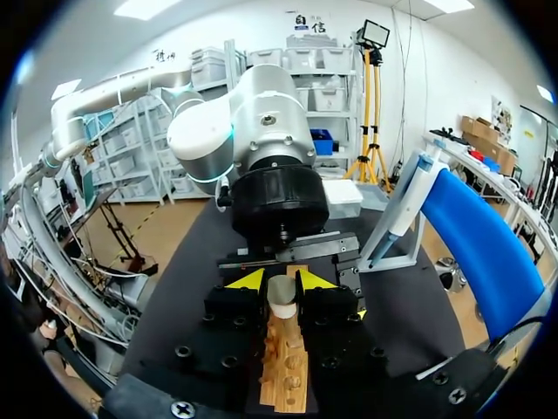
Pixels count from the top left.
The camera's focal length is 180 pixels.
Depth-wise, of the slim white pipette at x=403, y=210 and the point at x=131, y=197, the nearer is the slim white pipette at x=403, y=210.
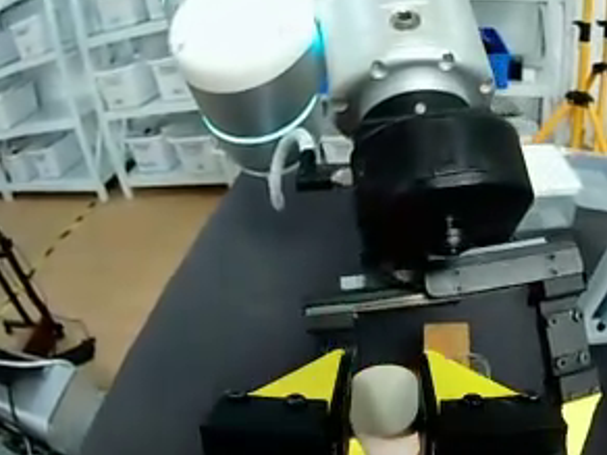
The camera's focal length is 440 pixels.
Depth-wise, of the point at x=352, y=98 and the point at x=443, y=192, the nearer is the point at x=443, y=192.
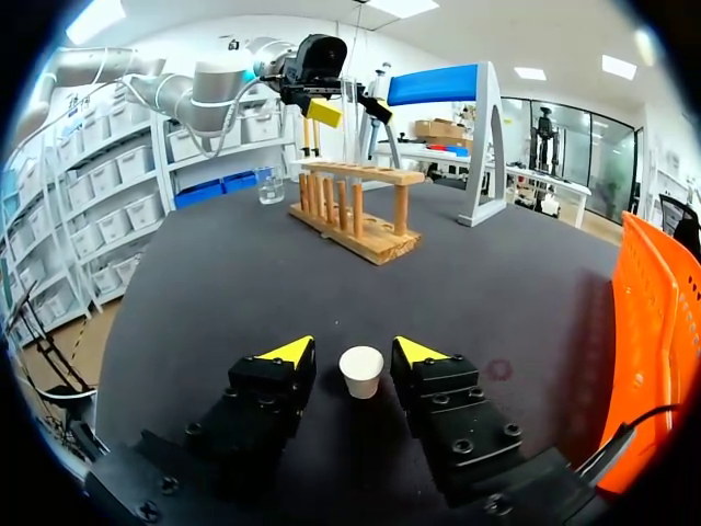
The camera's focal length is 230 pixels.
Depth-wise, of the point at x=216, y=145 and the stopper at x=360, y=373, the nearer is the stopper at x=360, y=373.
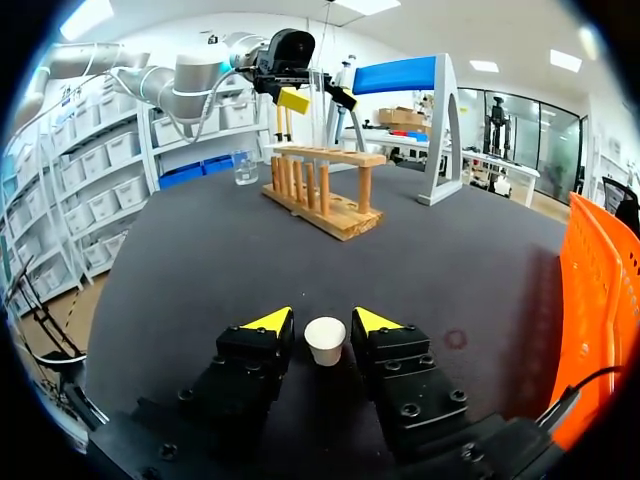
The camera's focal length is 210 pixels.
Depth-wise, of the small white stopper at x=325, y=340 and the point at x=307, y=288, the nearer is the small white stopper at x=325, y=340.
